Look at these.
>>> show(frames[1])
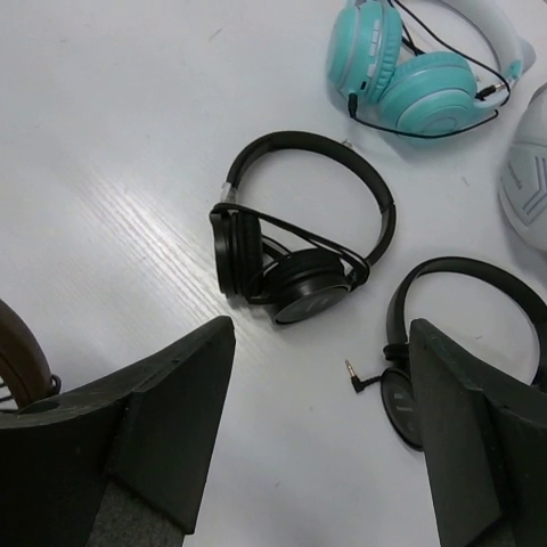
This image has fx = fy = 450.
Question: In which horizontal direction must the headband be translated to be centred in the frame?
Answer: left

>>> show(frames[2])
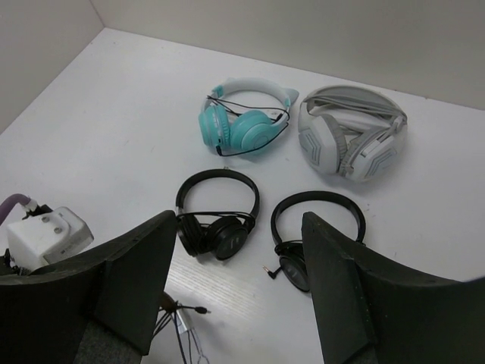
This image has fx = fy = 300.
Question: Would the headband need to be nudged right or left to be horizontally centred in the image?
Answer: left

